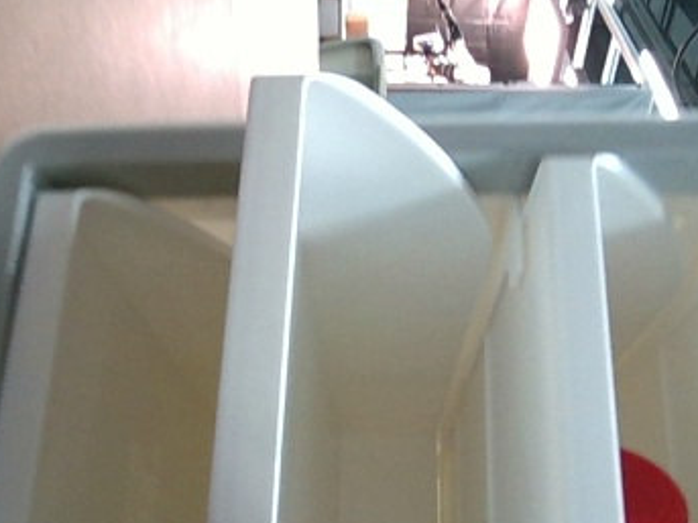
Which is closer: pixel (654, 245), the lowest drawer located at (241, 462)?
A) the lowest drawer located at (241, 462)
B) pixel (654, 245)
A)

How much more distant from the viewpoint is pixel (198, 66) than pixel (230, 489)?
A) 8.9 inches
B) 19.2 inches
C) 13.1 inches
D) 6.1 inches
C)

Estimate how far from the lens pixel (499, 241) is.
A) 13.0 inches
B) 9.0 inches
B)

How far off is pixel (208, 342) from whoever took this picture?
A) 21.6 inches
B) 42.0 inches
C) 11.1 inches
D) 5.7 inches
C)

